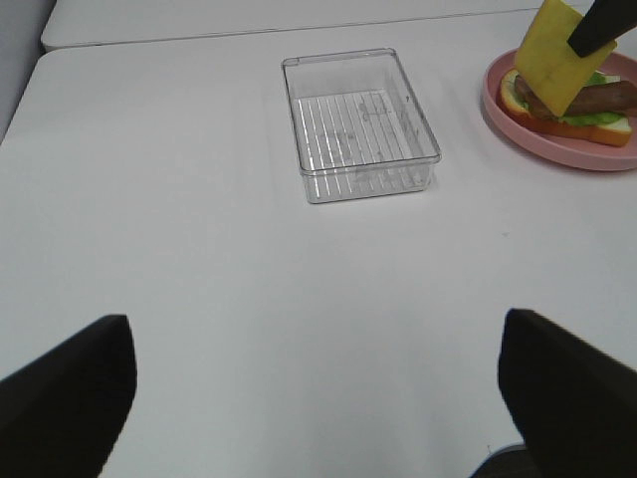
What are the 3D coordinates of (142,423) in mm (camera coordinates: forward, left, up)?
(349, 122, -146)

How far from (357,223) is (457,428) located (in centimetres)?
19.6

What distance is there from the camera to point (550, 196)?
0.484 metres

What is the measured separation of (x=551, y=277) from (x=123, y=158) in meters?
0.436

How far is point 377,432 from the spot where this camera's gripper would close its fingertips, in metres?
0.254

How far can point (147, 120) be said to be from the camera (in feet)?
1.871

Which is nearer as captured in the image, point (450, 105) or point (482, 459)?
point (482, 459)

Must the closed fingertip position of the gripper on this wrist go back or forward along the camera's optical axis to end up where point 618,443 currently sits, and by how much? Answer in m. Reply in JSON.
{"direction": "back", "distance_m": 0.042}

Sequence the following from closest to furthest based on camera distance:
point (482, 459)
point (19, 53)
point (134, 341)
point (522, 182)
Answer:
point (482, 459)
point (134, 341)
point (522, 182)
point (19, 53)

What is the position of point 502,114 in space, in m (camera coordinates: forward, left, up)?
(0.525, -0.197, 0.109)

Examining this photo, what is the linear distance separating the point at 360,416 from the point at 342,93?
1.262ft

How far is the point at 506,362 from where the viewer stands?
118 mm

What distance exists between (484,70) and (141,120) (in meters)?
0.425

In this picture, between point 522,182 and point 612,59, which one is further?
point 612,59

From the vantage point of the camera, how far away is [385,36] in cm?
68.1

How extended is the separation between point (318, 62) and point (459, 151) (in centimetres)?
19.0

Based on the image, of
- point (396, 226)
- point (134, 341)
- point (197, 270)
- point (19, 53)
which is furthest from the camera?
point (19, 53)

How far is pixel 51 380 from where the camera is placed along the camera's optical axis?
0.086 metres

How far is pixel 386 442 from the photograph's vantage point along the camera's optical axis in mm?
337

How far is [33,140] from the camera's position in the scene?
550mm

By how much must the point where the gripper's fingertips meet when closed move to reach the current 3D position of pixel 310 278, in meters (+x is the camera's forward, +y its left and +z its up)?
(0.306, 0.006, -0.022)

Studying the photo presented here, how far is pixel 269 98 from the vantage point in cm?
59.5

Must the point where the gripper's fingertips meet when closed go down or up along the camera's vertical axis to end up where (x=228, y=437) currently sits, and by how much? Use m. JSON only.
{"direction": "down", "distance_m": 0.121}

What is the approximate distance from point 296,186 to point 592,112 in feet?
1.054

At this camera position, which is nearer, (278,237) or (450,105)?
(278,237)

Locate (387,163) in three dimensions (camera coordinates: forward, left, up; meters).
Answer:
(0.457, -0.066, 0.049)

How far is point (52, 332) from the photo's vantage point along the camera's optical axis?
1.302 feet
